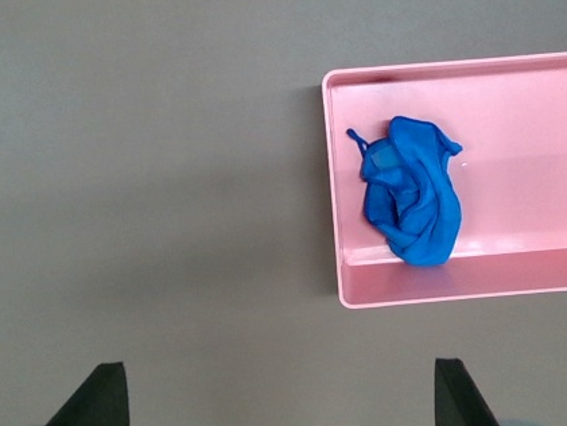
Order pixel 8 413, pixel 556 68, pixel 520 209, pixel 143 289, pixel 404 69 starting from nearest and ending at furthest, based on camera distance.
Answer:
pixel 404 69 → pixel 556 68 → pixel 520 209 → pixel 143 289 → pixel 8 413

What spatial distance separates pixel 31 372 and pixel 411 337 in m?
0.486

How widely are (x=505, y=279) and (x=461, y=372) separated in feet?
1.526

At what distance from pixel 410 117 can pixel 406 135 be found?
0.044 metres

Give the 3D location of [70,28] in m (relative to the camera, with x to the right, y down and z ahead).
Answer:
(-0.242, -0.210, 0.593)

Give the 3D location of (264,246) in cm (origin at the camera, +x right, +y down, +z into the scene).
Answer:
(-2.2, 3.9, 63.8)

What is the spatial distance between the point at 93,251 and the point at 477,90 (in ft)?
1.625

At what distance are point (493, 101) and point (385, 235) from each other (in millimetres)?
198

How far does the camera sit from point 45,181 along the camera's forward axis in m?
0.637

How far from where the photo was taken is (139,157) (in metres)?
0.622

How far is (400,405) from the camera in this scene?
0.675 meters

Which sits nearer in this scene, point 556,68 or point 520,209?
point 556,68

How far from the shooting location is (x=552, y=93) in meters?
0.571

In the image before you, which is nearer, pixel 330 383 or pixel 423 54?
pixel 423 54

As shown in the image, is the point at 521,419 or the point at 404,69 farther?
the point at 521,419

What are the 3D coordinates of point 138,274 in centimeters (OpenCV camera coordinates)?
(-17.7, 7.4, 65.6)

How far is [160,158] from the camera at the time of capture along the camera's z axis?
62.1 centimetres

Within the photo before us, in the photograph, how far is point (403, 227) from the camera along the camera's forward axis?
585 millimetres

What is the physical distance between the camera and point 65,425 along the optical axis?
4.82 inches

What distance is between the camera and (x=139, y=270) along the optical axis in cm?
65.5

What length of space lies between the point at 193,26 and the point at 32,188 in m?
0.273

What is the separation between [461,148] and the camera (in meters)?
0.578

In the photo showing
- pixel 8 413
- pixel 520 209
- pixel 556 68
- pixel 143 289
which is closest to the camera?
pixel 556 68
